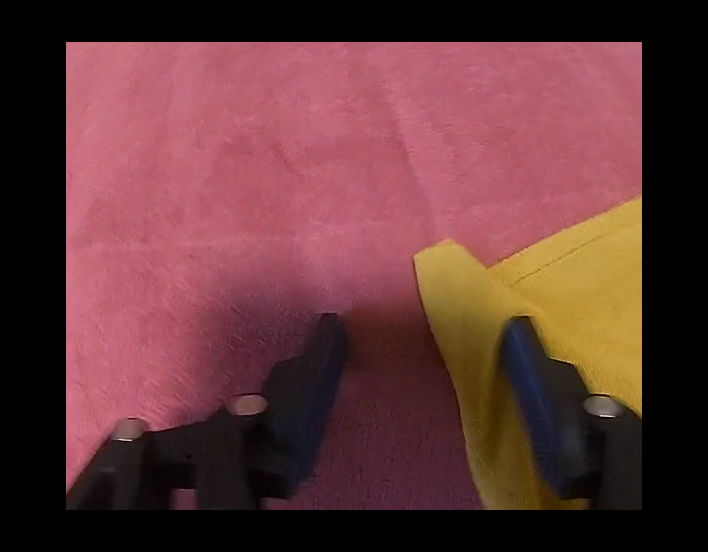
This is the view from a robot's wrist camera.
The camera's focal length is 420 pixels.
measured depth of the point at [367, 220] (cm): 16
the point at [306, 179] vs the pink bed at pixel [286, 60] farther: pink bed at pixel [286, 60]
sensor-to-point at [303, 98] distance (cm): 18
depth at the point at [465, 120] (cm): 19
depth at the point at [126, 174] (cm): 16
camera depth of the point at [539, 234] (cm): 16
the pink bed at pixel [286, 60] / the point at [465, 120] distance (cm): 10
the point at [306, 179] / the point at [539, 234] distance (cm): 10
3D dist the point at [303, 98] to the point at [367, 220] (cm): 7
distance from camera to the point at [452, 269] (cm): 14
